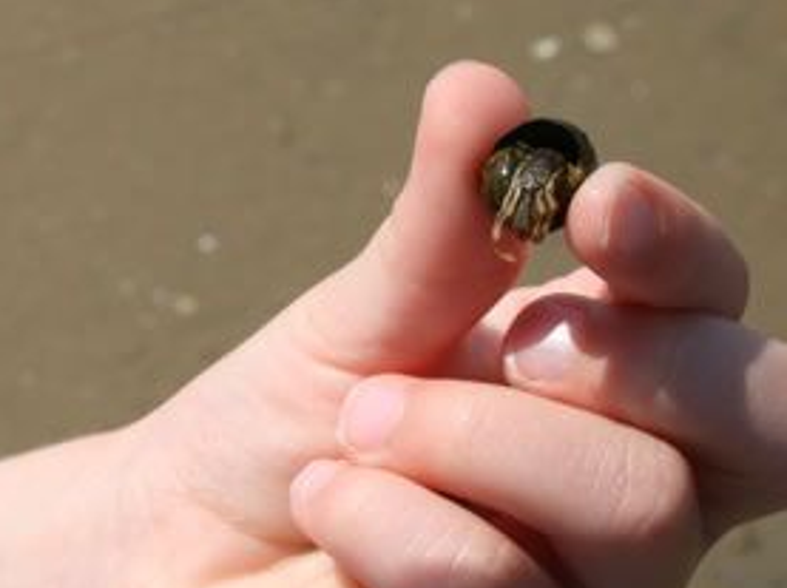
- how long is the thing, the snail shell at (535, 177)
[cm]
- 1.9cm
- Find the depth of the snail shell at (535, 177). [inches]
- 19.5in
